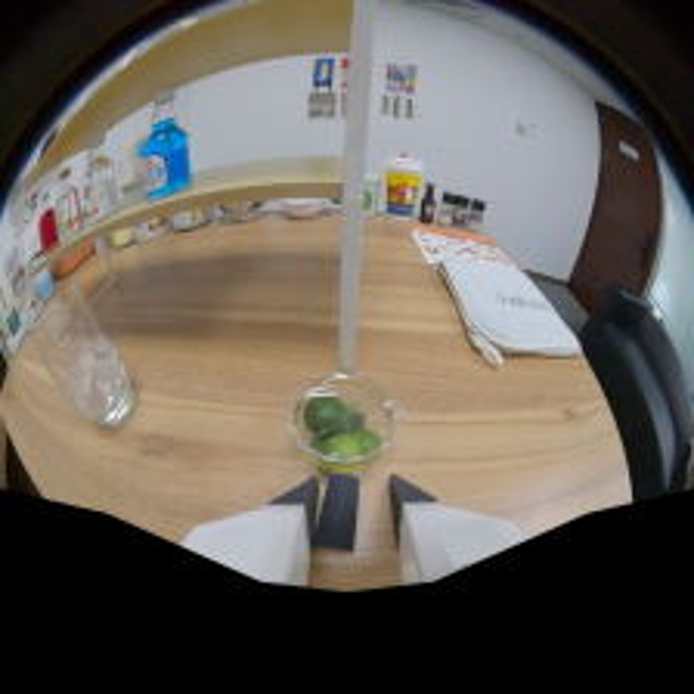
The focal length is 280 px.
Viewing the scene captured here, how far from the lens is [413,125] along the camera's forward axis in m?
1.301

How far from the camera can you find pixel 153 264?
0.398 meters

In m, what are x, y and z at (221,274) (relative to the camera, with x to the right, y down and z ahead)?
(-0.185, -0.111, 0.359)

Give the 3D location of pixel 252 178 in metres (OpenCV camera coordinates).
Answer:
(-0.064, -0.116, 0.149)

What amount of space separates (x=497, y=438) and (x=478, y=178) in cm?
207.7

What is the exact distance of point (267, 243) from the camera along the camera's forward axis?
17.21 inches

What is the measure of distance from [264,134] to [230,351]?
6.251 feet

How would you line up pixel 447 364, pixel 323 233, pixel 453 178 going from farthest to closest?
pixel 453 178 → pixel 323 233 → pixel 447 364

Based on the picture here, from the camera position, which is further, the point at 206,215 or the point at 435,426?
the point at 206,215

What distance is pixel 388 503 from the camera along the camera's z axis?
0.523 ft

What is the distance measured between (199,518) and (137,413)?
12.1 centimetres

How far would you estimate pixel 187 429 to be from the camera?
188 millimetres

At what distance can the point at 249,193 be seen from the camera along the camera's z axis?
130 millimetres

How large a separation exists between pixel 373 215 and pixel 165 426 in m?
0.548

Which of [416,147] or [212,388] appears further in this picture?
[416,147]

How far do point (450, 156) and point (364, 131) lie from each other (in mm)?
1971

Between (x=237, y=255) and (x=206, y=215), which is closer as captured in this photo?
(x=237, y=255)

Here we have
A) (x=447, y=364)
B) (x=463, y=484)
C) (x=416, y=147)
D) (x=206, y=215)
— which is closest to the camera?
(x=463, y=484)

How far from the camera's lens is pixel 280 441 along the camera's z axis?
19.0cm

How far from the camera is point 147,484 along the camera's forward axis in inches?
5.76

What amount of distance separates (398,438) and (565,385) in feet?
0.718

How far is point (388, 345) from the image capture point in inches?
10.52

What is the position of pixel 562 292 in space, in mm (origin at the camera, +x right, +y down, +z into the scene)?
(2114, -553, 1980)
